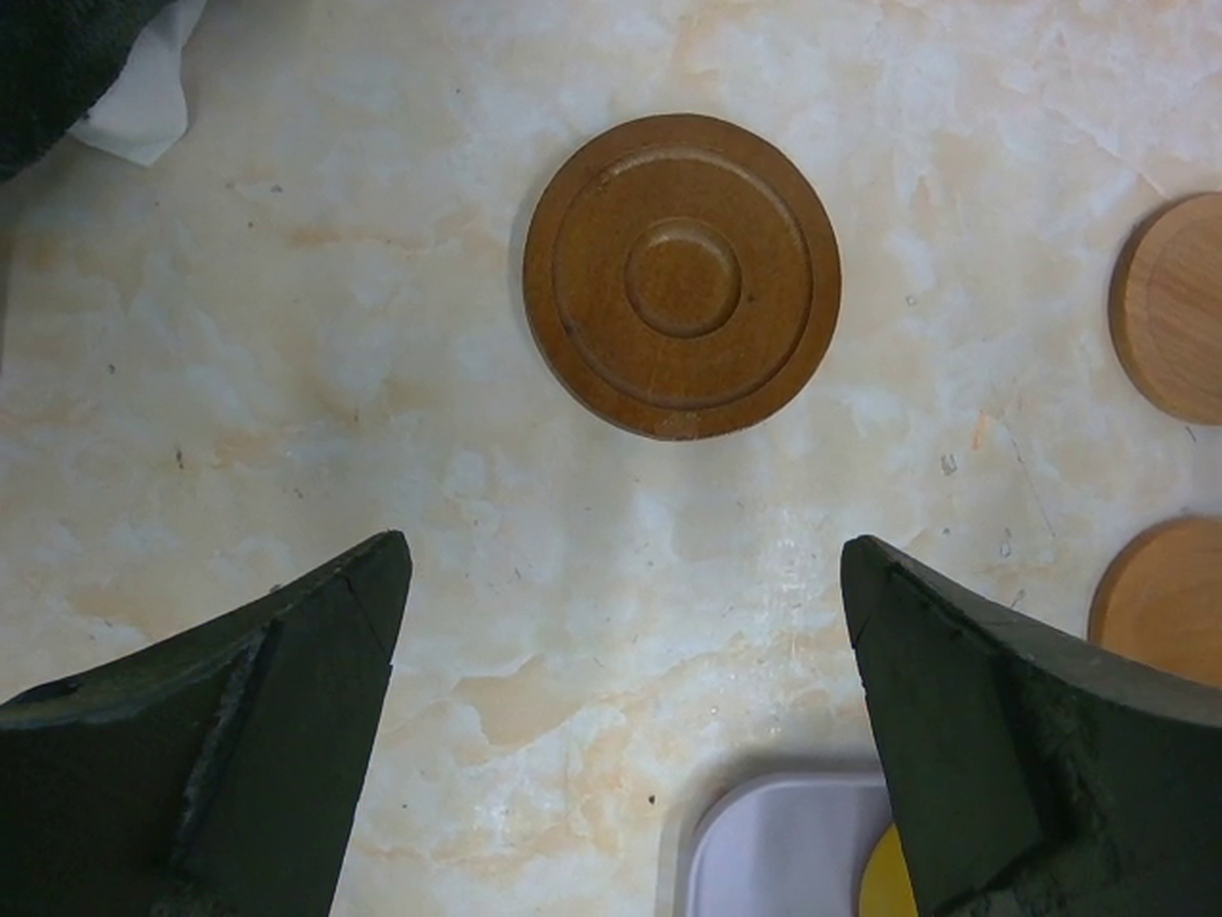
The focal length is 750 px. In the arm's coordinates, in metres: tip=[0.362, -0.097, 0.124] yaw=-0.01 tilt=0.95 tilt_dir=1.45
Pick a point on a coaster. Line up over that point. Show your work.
Coaster: pixel (680, 276)
Where the gripper would land: (582, 536)
Gap right in the picture: about 0.033 m
Gap up in the picture: about 0.088 m
Picture right, in the arm's axes = (cos(yaw), sin(yaw)) = (cos(-0.01), sin(-0.01)) = (1.000, -0.010)
Picture up, in the arm's axes = (-sin(yaw), cos(yaw)) = (0.010, 1.000)
Move = gap right * picture right + gap up * picture up = 0.033 * (1.000, -0.010) + 0.088 * (0.010, 1.000) = (0.034, 0.088) m
Goal = tip + move = (0.362, -0.097) + (0.034, 0.088) = (0.396, -0.009) m
Length of the move = sqrt(0.034^2 + 0.088^2) = 0.094 m
Lined up already (within 0.02 m)? 0.094 >= 0.02, so no
